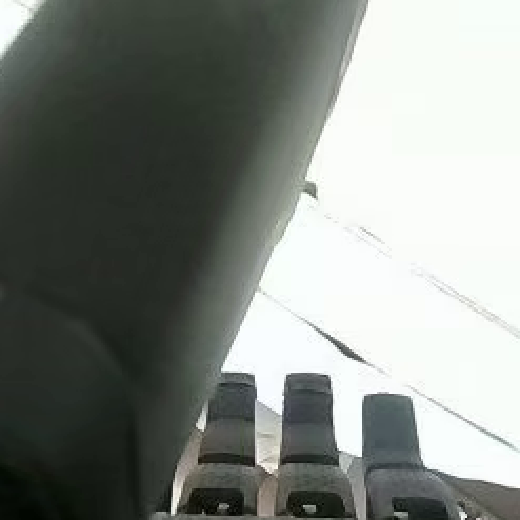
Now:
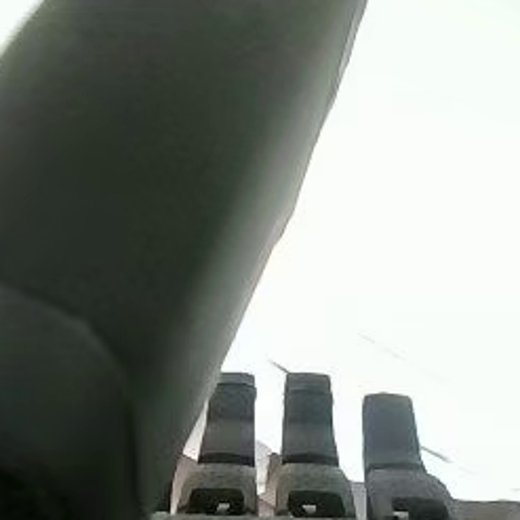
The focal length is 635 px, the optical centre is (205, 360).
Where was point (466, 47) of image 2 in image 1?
out of view
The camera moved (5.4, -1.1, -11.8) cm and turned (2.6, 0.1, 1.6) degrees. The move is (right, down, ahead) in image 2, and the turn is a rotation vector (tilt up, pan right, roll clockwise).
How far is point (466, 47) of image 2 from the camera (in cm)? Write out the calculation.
Same point in image 1: out of view, so can't triangulate
Depth ≈ 32.7 cm
